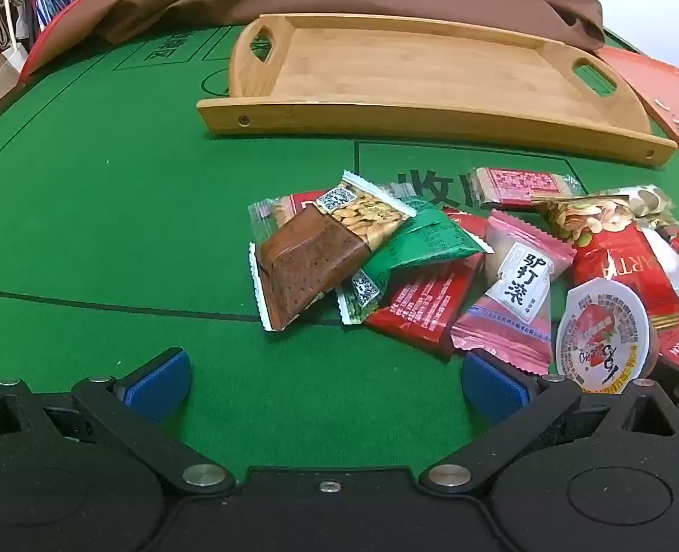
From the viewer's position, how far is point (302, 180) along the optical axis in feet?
0.789

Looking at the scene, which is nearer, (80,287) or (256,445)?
(256,445)

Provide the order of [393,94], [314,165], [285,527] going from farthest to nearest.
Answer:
[393,94]
[314,165]
[285,527]

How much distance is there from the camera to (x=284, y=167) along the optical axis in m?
0.249

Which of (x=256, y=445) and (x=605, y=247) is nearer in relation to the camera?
(x=256, y=445)

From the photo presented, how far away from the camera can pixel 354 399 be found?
15.3 centimetres

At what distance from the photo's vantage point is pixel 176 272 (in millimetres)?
192

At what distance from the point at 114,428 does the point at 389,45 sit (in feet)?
1.405

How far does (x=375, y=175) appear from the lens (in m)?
0.245

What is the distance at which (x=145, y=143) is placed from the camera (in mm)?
272

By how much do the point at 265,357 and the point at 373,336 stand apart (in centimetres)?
4.5

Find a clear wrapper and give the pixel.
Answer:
(310,264)

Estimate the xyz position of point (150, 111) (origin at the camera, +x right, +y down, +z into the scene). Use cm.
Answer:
(-15.9, -13.7, 30.7)

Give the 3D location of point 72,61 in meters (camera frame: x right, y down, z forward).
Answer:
(-0.359, -0.284, 0.423)

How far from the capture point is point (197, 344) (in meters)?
0.165

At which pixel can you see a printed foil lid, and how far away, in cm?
[604, 339], 13.4 cm

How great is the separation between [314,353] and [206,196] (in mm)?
120

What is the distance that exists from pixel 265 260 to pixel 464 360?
0.092 meters

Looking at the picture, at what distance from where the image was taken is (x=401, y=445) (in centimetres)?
14.0
